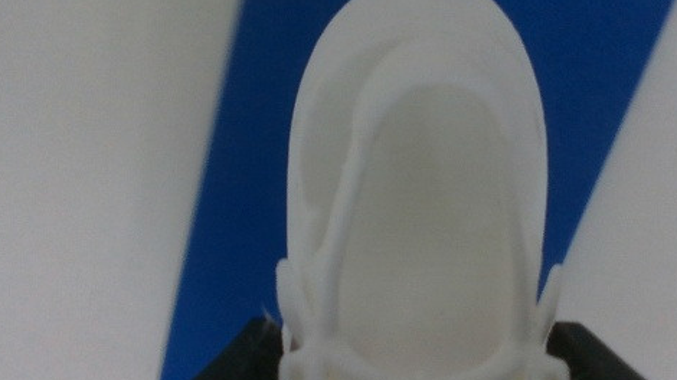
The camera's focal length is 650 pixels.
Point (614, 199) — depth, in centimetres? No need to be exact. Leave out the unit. 18
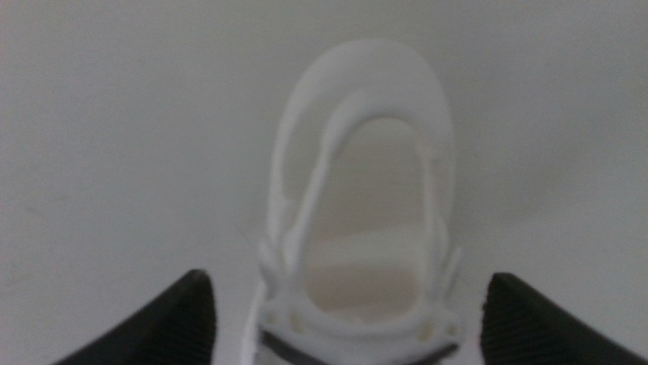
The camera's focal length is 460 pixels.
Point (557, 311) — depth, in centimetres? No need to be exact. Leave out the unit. 10
